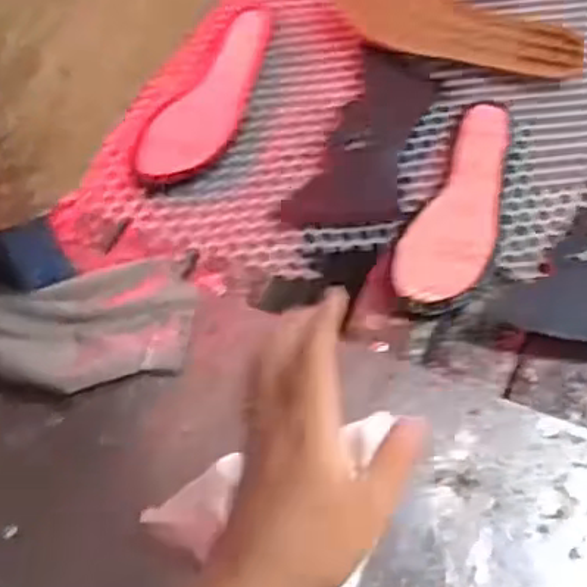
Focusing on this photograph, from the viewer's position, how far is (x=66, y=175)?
1.736 feet

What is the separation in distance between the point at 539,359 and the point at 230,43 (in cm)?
41.2

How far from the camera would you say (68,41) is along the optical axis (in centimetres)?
49.3

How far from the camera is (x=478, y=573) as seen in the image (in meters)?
0.480

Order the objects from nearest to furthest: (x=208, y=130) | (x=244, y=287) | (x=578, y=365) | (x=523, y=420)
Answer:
1. (x=523, y=420)
2. (x=578, y=365)
3. (x=244, y=287)
4. (x=208, y=130)

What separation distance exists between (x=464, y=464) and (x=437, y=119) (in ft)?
1.131

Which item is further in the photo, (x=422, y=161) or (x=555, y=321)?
(x=422, y=161)

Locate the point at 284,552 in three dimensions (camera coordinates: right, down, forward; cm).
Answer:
(-0.4, 11.0, 34.7)

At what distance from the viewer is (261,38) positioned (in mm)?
784

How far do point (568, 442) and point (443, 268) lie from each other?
17.2 centimetres

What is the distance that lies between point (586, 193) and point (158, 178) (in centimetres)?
35.4

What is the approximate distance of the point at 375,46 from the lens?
0.758m

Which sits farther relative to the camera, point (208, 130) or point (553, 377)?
point (208, 130)

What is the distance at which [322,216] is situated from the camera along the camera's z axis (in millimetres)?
686

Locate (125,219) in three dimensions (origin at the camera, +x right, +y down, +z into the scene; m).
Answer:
(-0.134, -0.059, 0.694)

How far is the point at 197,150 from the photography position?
72.3cm

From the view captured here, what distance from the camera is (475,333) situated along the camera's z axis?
61.6 cm

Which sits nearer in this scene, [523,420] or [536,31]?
[523,420]

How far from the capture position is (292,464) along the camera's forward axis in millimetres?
357

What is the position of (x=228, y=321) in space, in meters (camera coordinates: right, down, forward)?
(-0.044, 0.020, 0.588)

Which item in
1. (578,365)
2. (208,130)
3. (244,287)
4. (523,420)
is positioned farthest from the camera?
(208,130)

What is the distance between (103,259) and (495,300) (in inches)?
12.22

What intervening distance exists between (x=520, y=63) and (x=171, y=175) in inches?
12.92
